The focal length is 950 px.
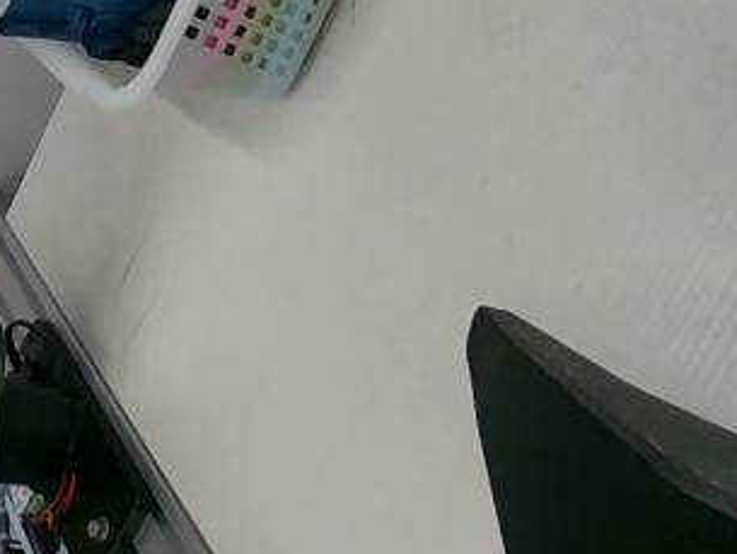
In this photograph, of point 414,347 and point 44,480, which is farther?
point 44,480

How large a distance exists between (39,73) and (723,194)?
612 mm

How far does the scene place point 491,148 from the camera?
0.41 m

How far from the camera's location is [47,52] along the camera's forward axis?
49.7 centimetres

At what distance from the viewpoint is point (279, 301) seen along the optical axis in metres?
0.48

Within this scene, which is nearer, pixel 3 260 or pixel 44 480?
pixel 44 480

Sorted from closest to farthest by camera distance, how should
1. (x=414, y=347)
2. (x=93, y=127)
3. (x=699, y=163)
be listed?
(x=699, y=163) < (x=414, y=347) < (x=93, y=127)

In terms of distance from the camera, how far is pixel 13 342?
2.156ft

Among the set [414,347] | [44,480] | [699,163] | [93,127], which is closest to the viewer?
[699,163]

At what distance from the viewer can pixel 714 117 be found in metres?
0.34

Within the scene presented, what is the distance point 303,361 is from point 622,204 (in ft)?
0.57

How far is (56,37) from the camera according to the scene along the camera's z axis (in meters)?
0.49

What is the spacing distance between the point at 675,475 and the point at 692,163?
273mm

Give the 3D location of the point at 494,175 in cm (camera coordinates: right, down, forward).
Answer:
(5.1, -4.3, 40.3)

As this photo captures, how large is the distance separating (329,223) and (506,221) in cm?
10.5

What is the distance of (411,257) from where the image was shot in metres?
0.42

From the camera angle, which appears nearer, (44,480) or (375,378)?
(375,378)

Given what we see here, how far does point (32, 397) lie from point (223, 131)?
196mm

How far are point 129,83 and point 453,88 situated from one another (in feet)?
0.49

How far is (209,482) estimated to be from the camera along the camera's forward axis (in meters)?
0.49

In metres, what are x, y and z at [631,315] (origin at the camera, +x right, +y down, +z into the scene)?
(0.091, 0.013, 0.348)

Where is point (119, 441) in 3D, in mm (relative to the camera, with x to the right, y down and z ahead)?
(-147, 96, 546)

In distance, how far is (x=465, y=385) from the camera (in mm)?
390
